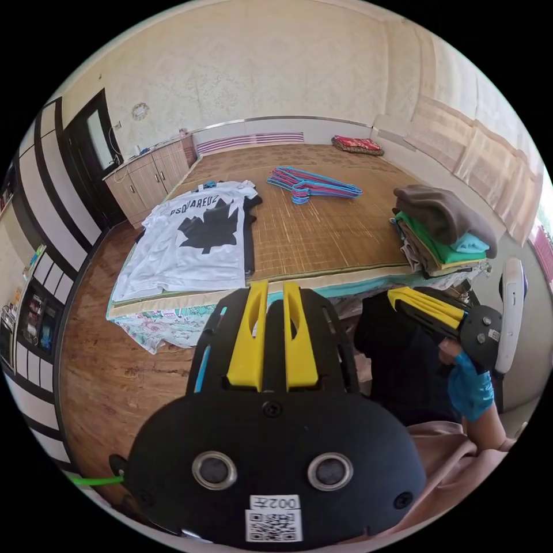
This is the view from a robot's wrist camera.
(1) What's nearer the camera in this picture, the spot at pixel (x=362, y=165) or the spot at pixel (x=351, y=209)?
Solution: the spot at pixel (x=351, y=209)
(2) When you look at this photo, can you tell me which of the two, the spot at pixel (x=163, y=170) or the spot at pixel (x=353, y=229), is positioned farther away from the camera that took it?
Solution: the spot at pixel (x=163, y=170)
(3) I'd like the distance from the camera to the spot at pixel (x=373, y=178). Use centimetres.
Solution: 101.4 cm
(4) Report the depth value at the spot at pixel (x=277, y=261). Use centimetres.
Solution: 51.3 cm
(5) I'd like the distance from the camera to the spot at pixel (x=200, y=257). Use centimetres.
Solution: 52.6 cm
